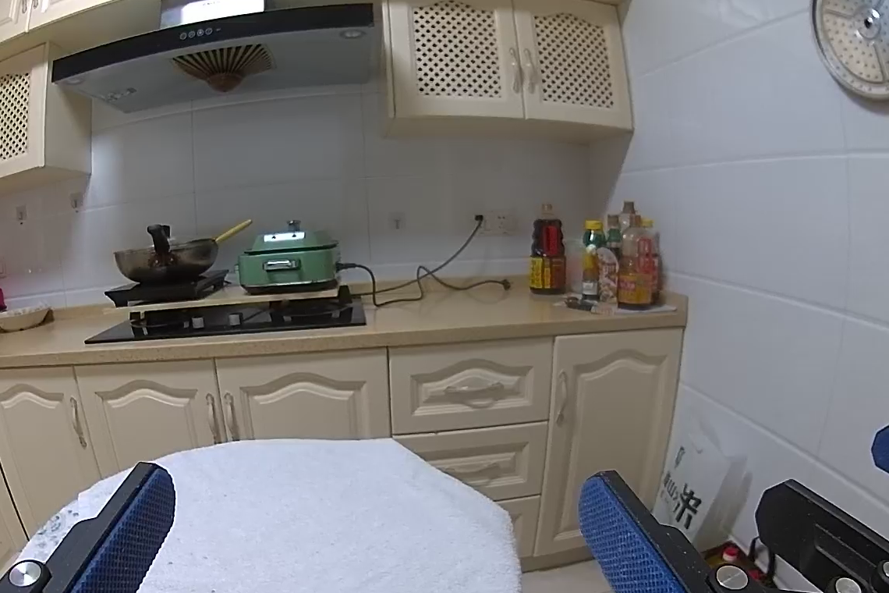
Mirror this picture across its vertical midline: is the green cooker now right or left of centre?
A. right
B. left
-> A
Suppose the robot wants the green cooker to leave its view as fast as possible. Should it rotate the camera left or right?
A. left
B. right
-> B
